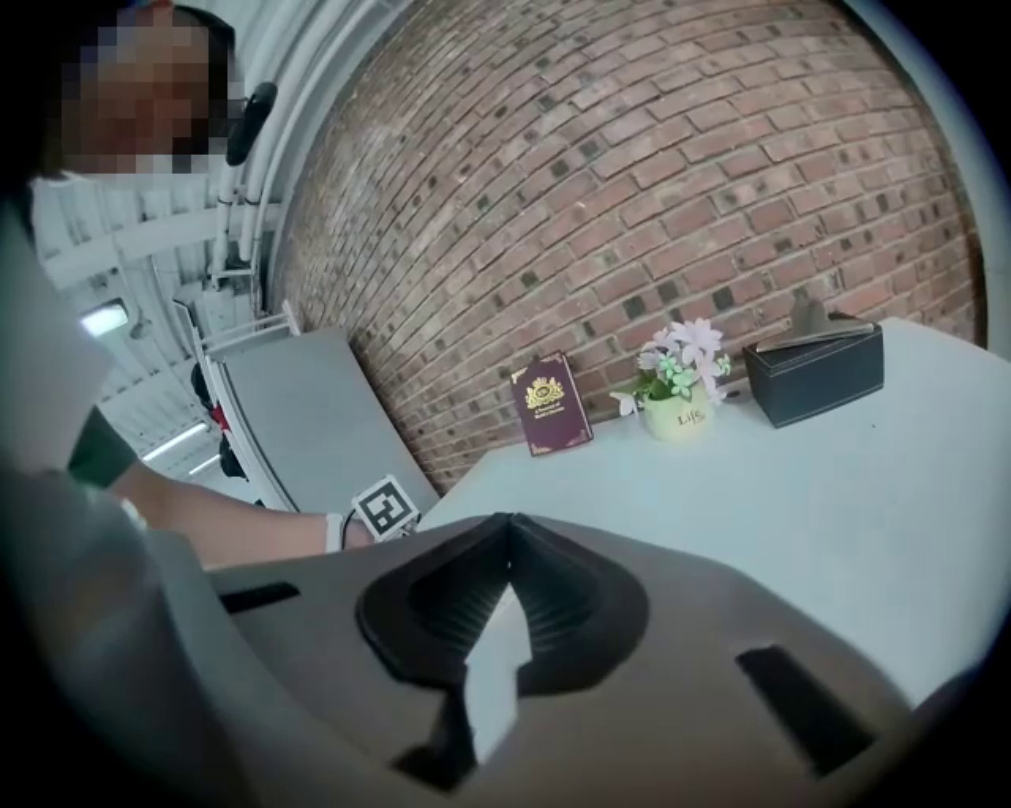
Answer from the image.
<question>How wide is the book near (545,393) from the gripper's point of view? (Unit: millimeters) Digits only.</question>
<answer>148</answer>
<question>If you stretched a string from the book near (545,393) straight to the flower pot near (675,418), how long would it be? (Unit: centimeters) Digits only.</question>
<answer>28.5</answer>
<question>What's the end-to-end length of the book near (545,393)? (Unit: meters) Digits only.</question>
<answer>0.213</answer>
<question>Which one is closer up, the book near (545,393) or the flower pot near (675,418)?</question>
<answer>flower pot</answer>
